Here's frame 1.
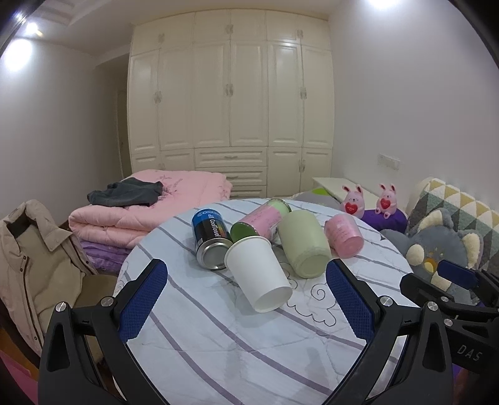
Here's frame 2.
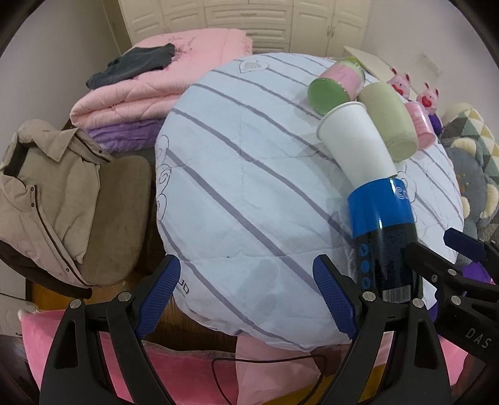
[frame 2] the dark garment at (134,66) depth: 0.61 m.
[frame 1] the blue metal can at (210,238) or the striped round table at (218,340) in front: The striped round table.
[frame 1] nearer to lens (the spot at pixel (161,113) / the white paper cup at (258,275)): The white paper cup at (258,275).
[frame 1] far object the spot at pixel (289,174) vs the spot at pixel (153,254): The spot at pixel (289,174).
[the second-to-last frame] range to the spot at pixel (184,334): 0.18 m.
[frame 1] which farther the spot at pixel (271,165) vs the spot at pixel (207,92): The spot at pixel (271,165).
